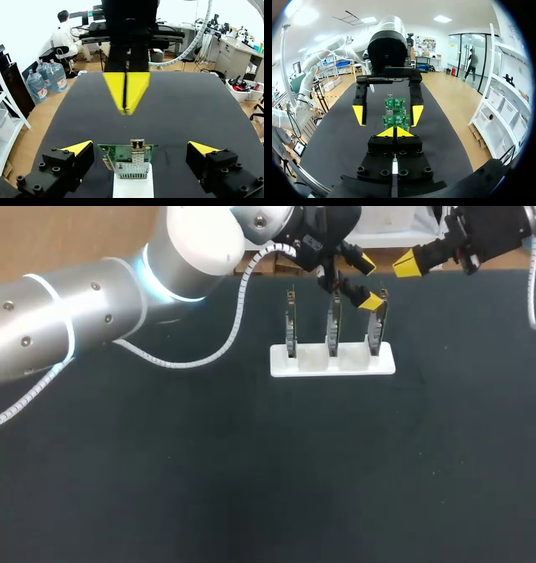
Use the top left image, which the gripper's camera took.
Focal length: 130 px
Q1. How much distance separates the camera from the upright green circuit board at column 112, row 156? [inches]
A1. 6.3 in, roughly.

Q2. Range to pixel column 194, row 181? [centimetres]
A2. The depth is 21.6 cm.

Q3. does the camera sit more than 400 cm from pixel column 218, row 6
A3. No.

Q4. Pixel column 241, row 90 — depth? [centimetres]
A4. It's roughly 133.5 cm from the lens.

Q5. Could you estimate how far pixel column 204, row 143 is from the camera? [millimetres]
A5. It's 289 mm away.

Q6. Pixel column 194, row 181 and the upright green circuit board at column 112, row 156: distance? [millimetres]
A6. About 202 mm apart.

